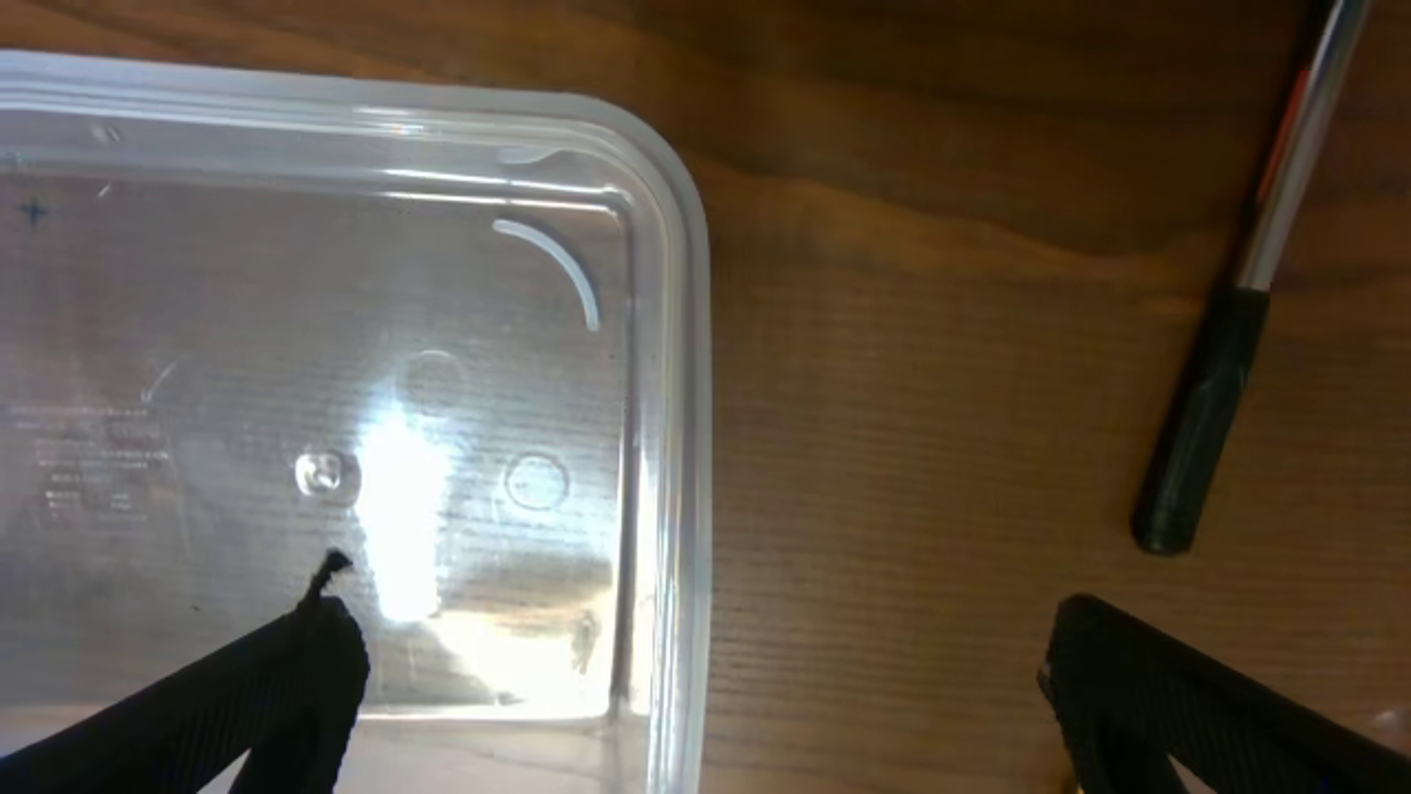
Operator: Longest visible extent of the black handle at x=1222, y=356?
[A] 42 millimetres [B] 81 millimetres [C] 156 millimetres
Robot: B
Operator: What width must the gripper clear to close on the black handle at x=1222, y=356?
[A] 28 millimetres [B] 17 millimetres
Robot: B
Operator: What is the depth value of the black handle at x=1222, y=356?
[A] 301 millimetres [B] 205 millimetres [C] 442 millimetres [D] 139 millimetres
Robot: B
